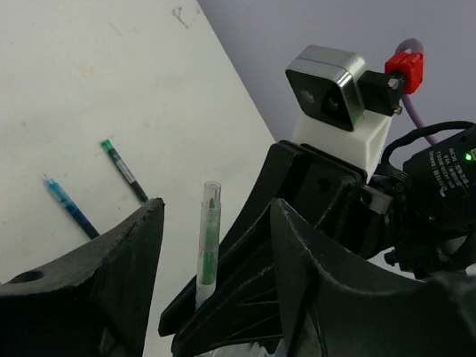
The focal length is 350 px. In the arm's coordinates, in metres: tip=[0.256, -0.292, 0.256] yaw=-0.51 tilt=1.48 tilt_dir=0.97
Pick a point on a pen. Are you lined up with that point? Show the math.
Pen: at (54, 187)
Spot straight below the gripper: (16, 292)
Offset right in the image ~ 0.002 m
Offset up in the image ~ 0.097 m
Image right, in the arm's axes = (cos(yaw), sin(yaw)) = (cos(-0.51), sin(-0.51)) = (0.873, -0.488)
Image up, in the arm's axes = (-sin(yaw), cos(yaw)) = (0.488, 0.873)
Move = offset right * image right + offset up * image up = 0.002 * (0.873, -0.488) + 0.097 * (0.488, 0.873) = (0.049, 0.084) m
Goal = tip + move = (0.256, -0.292) + (0.049, 0.084) = (0.305, -0.208) m
Length of the move = sqrt(0.049**2 + 0.084**2) = 0.097 m
Lined up (within 0.02 m)? 0.097 >= 0.02, so no
